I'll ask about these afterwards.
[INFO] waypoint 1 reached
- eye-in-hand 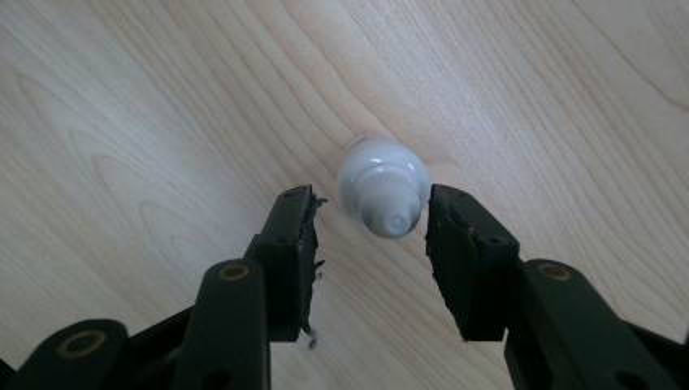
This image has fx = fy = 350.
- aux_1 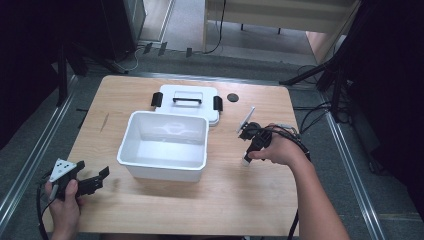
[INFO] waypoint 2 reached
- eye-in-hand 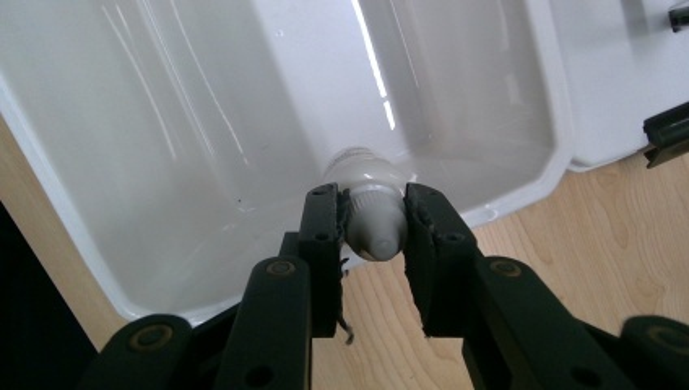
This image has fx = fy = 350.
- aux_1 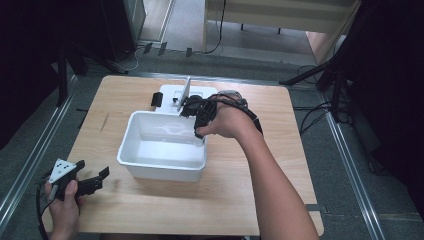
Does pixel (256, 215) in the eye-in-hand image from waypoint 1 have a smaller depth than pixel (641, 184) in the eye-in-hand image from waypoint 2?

Yes.

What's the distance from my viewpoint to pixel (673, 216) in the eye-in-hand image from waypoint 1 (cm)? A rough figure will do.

~17 centimetres.

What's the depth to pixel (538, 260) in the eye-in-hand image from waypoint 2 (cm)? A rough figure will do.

~27 centimetres.

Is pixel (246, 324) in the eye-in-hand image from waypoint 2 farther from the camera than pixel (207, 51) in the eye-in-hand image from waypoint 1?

No.

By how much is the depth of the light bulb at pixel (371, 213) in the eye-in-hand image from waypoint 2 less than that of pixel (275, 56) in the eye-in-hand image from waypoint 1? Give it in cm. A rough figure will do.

5 centimetres.

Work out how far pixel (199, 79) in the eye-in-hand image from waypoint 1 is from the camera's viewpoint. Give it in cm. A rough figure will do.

~16 centimetres.

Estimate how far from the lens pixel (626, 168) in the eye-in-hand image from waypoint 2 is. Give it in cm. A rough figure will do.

~25 centimetres.

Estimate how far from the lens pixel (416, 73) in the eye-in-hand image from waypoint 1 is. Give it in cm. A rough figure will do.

~15 centimetres.

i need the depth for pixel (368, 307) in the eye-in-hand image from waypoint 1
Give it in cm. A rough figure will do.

~18 centimetres.

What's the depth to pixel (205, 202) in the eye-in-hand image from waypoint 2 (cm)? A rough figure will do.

~23 centimetres.

